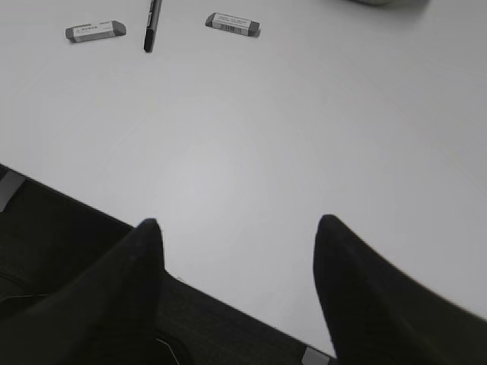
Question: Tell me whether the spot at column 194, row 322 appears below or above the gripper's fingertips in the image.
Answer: The spot at column 194, row 322 appears below the gripper's fingertips in the image.

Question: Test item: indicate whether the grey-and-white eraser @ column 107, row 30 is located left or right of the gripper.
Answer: With the gripper as reference, the grey-and-white eraser @ column 107, row 30 sits to the left.

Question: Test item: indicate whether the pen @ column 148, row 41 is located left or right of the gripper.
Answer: With the gripper as reference, the pen @ column 148, row 41 sits to the left.

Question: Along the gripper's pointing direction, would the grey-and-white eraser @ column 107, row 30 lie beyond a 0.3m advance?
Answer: yes

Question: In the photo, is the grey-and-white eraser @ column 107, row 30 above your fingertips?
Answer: Yes.

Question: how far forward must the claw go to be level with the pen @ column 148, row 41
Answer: Along the gripper's pointing direction, the pen @ column 148, row 41 lies ahead of the fingertips by 355mm.

